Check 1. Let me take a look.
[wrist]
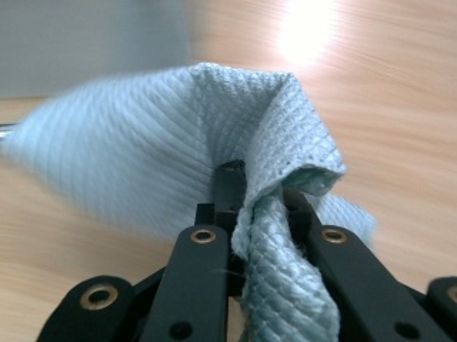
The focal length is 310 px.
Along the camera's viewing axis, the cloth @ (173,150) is 11.3 cm out.
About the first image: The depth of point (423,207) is 16.2 cm.
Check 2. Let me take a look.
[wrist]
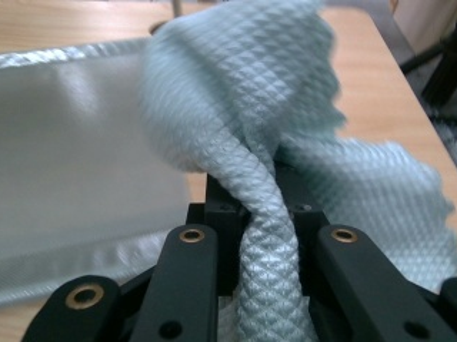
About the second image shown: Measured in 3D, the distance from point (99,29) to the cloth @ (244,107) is 35.6 cm.
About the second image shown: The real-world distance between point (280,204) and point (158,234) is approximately 12.3 cm.
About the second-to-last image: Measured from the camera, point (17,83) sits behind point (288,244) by 9.0 cm.
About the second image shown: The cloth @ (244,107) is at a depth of 9.0 cm.
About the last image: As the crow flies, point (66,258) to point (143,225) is 4.6 cm.
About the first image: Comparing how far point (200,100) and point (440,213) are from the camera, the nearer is point (200,100).
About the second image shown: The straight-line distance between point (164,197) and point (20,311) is 9.7 cm.
